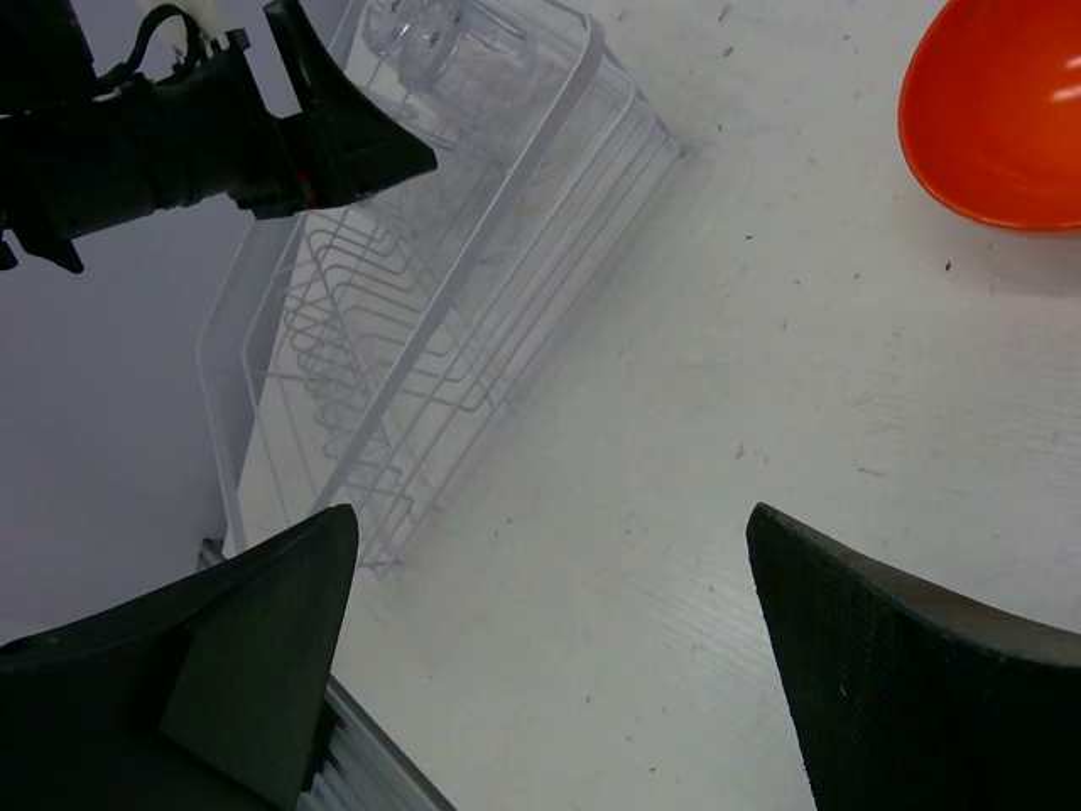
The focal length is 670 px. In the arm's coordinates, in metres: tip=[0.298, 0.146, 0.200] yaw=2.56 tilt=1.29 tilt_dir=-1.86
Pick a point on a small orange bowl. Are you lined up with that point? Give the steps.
Small orange bowl: pixel (988, 117)
Where the gripper would land if it went straight down: (869, 548)
Error right in the image ~ 0.076 m
Error up in the image ~ 0.148 m
Image right, in the arm's axes = (cos(yaw), sin(yaw)) = (cos(2.56), sin(2.56)) = (-0.836, 0.549)
Image up, in the arm's axes = (-sin(yaw), cos(yaw)) = (-0.549, -0.836)
Move = error right * image right + error up * image up = 0.076 * (-0.836, 0.549) + 0.148 * (-0.549, -0.836) = (-0.145, -0.082) m
New position = tip + move = (0.298, 0.146) + (-0.145, -0.082) = (0.153, 0.064) m
Distance to move = sqrt((-0.145)**2 + (-0.082)**2) = 0.167 m
Lined up (within 0.02 m)? 0.167 >= 0.02, so no
